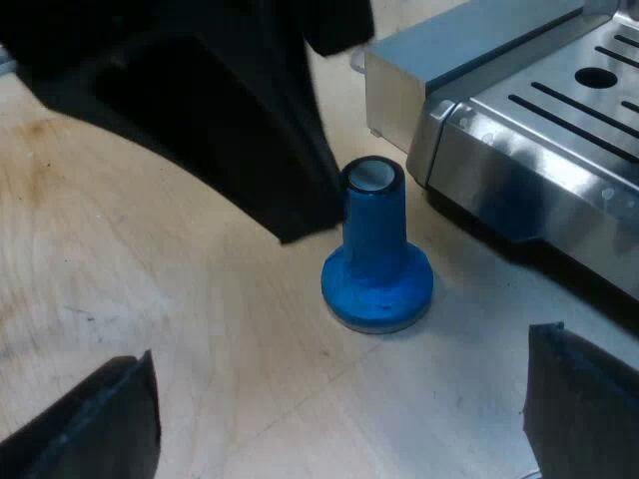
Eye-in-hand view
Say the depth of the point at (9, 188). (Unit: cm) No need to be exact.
The point at (9, 188) lies at roughly 36 centimeters from the camera.
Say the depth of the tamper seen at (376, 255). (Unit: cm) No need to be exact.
The tamper seen at (376, 255) lies at roughly 25 centimeters from the camera.
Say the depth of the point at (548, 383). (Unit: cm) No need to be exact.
The point at (548, 383) lies at roughly 10 centimeters from the camera.
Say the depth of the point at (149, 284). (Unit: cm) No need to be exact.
The point at (149, 284) lies at roughly 30 centimeters from the camera.
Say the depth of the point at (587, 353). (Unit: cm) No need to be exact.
The point at (587, 353) lies at roughly 9 centimeters from the camera.
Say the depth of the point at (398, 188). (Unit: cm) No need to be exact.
The point at (398, 188) lies at roughly 23 centimeters from the camera.
